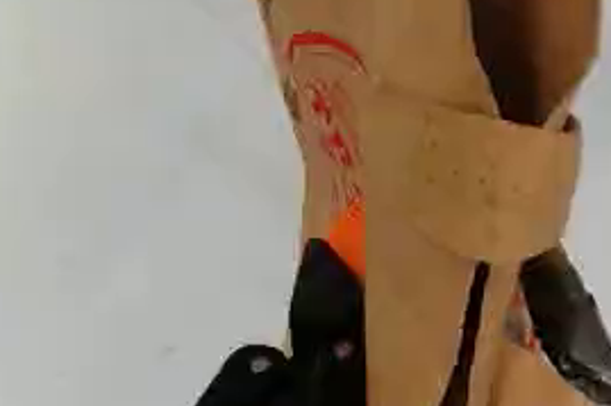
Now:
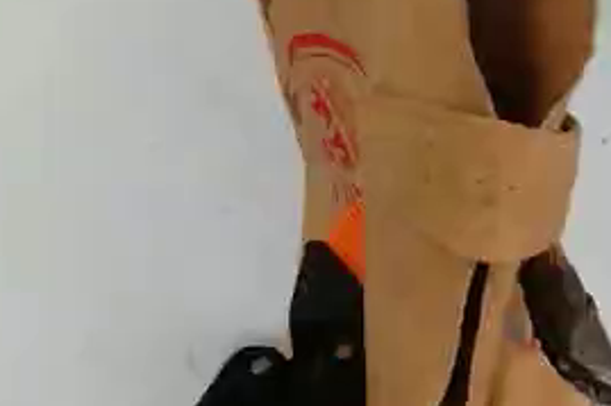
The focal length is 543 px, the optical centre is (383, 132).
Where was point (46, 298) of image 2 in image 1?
out of view
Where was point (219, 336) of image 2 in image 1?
out of view
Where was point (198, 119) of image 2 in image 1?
[136, 227]
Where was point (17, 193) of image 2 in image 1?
out of view
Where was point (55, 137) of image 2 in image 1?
out of view
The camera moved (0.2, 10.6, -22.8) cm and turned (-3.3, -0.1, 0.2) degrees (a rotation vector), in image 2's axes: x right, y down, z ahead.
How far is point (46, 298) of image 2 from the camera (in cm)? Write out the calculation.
Same point in image 1: out of view, so can't triangulate
Depth ≈ 97.8 cm
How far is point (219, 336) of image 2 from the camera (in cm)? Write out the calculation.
Same point in image 1: out of view, so can't triangulate
Depth ≈ 98.9 cm
